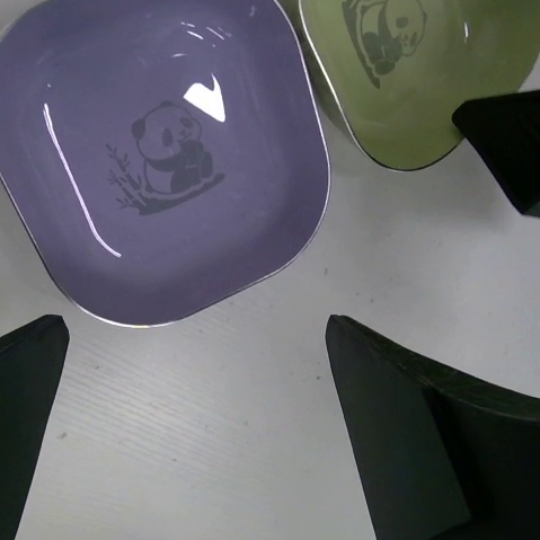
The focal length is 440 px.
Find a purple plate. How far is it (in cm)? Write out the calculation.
Position in the image: (155, 138)
Opposite edges: (6, 188), (315, 107)
Size in the image = √((315 - 6)² + (188 - 107)²) = 319 px
True size ≈ 14.4 cm
Distance from the camera = focal length · true size / size in the image = 440 · 14.4 / 319 = 19.9 cm
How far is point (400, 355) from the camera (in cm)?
10.3
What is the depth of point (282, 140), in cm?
22.4
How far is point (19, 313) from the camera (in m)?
0.219
